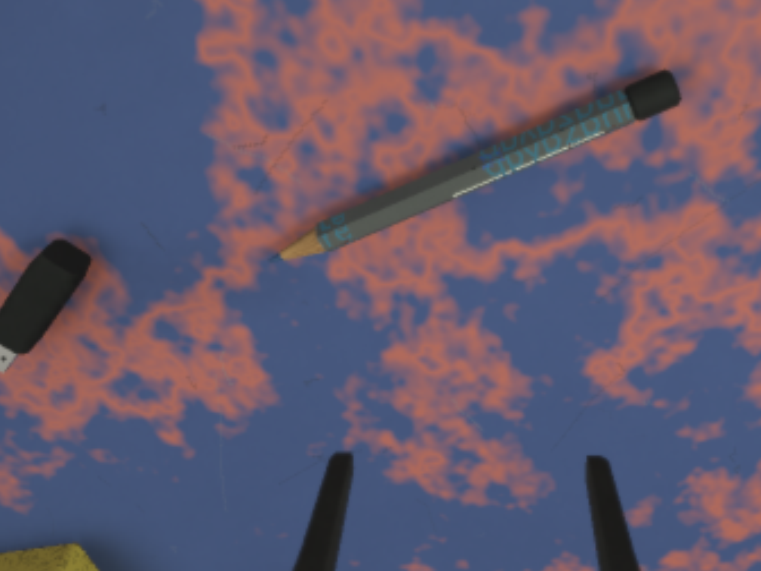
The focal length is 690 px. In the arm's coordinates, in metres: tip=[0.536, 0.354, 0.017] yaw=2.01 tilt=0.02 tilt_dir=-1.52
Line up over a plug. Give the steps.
Plug: pixel (35, 302)
Spot straight below the gripper: (480, 219)
Error right in the picture ~ -0.122 m
Error up in the picture ~ -0.024 m
Picture right, in the arm's axes = (cos(yaw), sin(yaw)) = (cos(2.01), sin(2.01)) = (-0.425, 0.905)
Picture up, in the arm's axes = (-sin(yaw), cos(yaw)) = (-0.905, -0.425)
Move = error right * picture right + error up * picture up = -0.122 * (-0.425, 0.905) + (-0.024) * (-0.905, -0.425) = (0.074, -0.100) m
Goal = tip + move = (0.536, 0.354) + (0.074, -0.100) = (0.610, 0.254) m
Length of the move = sqrt(0.074**2 + (-0.100)**2) = 0.124 m
Lined up already (within 0.02 m)? 0.124 >= 0.02, so no
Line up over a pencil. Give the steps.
Pencil: pixel (490, 164)
Spot straight below the gripper: (480, 219)
Error right in the picture ~ 0.003 m
Error up in the picture ~ 0.020 m
Picture right, in the arm's axes = (cos(yaw), sin(yaw)) = (cos(2.01), sin(2.01)) = (-0.425, 0.905)
Picture up, in the arm's axes = (-sin(yaw), cos(yaw)) = (-0.905, -0.425)
Move = error right * picture right + error up * picture up = 0.003 * (-0.425, 0.905) + 0.020 * (-0.905, -0.425) = (-0.019, -0.006) m
Goal = tip + move = (0.536, 0.354) + (-0.019, -0.006) = (0.517, 0.348) m
Length of the move = sqrt((-0.019)**2 + (-0.006)**2) = 0.01992 m
Lined up already (within 0.02 m)? 0.01992 < 0.02, so yes
